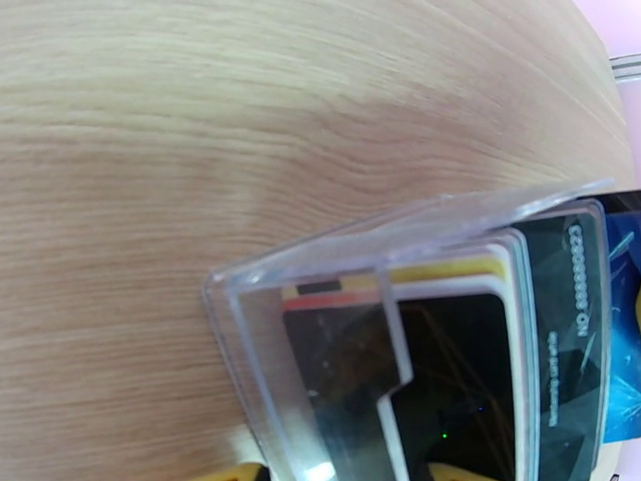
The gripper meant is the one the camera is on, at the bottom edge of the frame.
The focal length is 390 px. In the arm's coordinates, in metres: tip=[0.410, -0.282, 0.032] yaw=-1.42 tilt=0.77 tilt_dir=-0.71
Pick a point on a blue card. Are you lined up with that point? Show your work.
Blue card: at (626, 351)
Going straight down, the gripper lands at: (305, 453)
Error right in the picture ≈ 0.077 m
Error up in the picture ≈ 0.029 m
Picture right, in the arm's axes = (cos(yaw), sin(yaw)) = (cos(-1.42), sin(-1.42)) = (0.150, -0.989)
Picture up, in the arm's axes = (-sin(yaw), cos(yaw)) = (0.989, 0.150)
Move = error right * picture right + error up * picture up = 0.077 * (0.150, -0.989) + 0.029 * (0.989, 0.150) = (0.040, -0.072) m
Goal = tip + move = (0.410, -0.282) + (0.040, -0.072) = (0.450, -0.354) m
Distance to move = sqrt(0.040^2 + (-0.072)^2) = 0.082 m
Lined up (within 0.02 m)? 0.082 >= 0.02, so no
